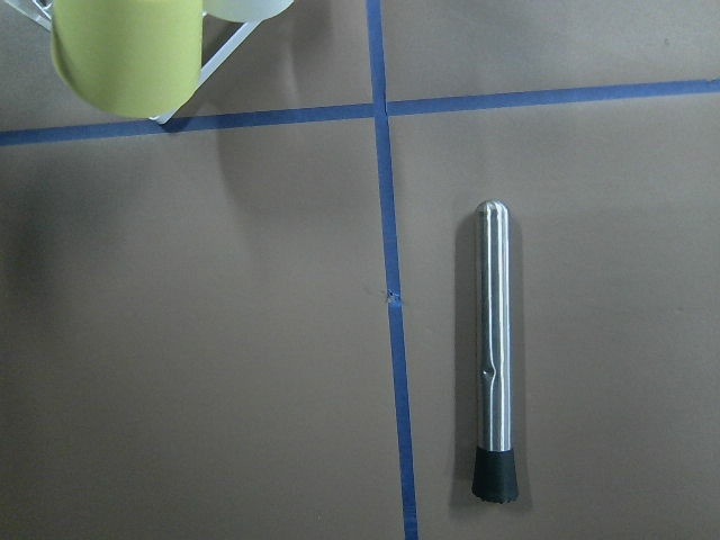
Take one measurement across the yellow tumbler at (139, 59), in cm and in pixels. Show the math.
Physical size ≈ 7.0 cm
Edge pixels: (53, 59), (200, 59)
Apparent size = 200 - 53 = 147 px
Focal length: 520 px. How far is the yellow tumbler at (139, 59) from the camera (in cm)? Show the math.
Depth = focal length * physical size / apparent size = 520 * 7.0 / 147 = 24.8 cm
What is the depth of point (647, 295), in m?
0.379
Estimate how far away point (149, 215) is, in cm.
37.0
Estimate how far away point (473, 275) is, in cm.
37.6
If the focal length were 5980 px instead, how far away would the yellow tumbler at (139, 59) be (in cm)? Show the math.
Depth = focal length * physical size / apparent size = 5980 * 7.0 / 147 = 284.8 cm
